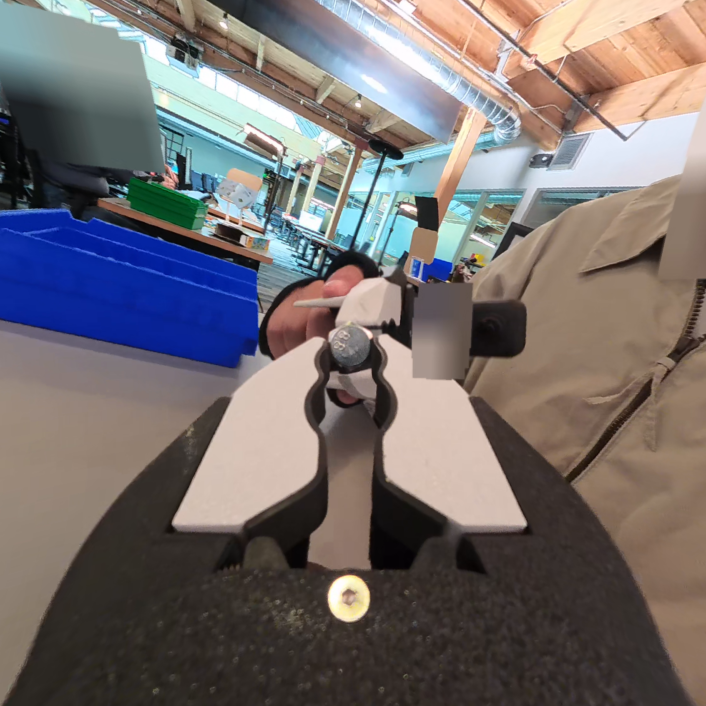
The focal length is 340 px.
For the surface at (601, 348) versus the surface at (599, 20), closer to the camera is the surface at (601, 348).
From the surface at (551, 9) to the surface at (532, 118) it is 1.01 meters.
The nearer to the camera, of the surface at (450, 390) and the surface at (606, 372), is the surface at (450, 390).
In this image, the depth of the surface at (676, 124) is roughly 3.13 meters.
